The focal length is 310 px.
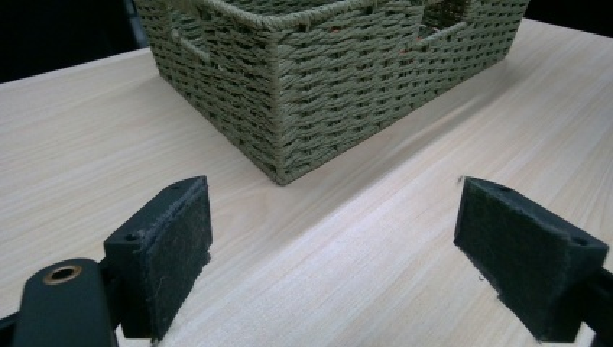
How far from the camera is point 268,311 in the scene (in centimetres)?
17.5

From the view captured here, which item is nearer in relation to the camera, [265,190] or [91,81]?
[265,190]

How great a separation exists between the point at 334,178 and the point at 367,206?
37 millimetres

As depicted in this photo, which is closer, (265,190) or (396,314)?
(396,314)

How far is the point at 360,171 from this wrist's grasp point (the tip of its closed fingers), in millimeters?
150

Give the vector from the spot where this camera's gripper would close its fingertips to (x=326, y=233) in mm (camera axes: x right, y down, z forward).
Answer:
(4, 33, 100)

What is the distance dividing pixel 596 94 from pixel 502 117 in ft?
0.44

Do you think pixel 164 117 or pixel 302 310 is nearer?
pixel 302 310

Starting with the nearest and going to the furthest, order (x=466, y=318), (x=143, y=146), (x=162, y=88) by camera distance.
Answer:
(x=466, y=318)
(x=143, y=146)
(x=162, y=88)

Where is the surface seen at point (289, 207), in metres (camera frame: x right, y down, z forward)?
(-0.012, 0.025, 0.231)

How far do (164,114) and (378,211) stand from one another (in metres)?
0.23

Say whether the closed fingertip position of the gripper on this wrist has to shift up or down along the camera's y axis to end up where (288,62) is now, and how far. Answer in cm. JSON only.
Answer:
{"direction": "up", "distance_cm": 7.5}

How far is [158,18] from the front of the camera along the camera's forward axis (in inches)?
11.91

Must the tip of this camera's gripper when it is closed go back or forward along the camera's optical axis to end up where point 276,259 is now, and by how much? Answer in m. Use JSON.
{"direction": "forward", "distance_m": 0.086}

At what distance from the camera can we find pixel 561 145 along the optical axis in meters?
0.28

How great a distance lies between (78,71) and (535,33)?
653 mm

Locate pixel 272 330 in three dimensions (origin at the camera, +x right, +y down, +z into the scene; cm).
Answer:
(-1.8, 8.4, 16.8)

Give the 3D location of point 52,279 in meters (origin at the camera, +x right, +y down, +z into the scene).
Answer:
(-0.050, 0.021, 0.061)

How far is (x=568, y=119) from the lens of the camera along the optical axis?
315mm

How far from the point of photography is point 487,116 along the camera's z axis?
1.041ft

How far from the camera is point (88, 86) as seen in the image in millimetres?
363

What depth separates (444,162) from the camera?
0.27 metres

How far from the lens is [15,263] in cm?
19.7

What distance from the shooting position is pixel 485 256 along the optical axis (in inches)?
3.37

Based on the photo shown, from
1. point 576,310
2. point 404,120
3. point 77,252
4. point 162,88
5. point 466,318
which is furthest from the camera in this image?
point 162,88

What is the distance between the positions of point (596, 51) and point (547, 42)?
0.06m

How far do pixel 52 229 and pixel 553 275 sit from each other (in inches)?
10.81
